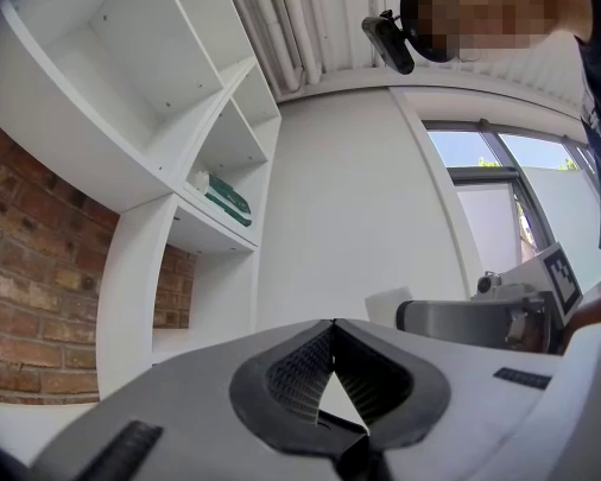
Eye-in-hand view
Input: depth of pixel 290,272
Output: about 86 cm
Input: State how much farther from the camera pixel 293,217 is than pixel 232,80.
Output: about 55 cm
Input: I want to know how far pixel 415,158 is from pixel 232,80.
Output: about 101 cm
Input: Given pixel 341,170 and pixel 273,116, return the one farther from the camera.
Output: pixel 341,170
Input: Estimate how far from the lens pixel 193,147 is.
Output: about 31 cm
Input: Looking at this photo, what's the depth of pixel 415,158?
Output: about 87 cm
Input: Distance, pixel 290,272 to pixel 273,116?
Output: about 77 cm
